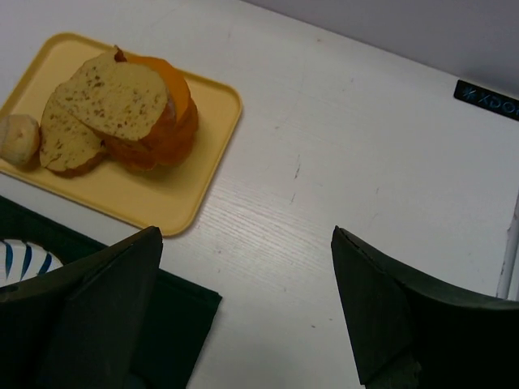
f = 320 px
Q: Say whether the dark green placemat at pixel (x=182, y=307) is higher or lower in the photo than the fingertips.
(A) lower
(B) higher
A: (A) lower
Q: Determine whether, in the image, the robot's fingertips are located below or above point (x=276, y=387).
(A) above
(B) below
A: (A) above
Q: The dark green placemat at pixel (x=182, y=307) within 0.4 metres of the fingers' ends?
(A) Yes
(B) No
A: (A) Yes
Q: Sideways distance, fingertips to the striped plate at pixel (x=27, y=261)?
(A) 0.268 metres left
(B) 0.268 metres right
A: (A) 0.268 metres left
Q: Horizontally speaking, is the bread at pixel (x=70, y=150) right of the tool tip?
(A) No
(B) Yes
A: (A) No
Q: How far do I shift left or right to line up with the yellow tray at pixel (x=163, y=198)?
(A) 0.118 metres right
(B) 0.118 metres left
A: (B) 0.118 metres left
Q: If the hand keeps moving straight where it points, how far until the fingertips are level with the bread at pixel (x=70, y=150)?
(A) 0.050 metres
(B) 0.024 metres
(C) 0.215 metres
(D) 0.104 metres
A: (C) 0.215 metres
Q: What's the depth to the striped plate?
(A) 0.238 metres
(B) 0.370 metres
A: (B) 0.370 metres
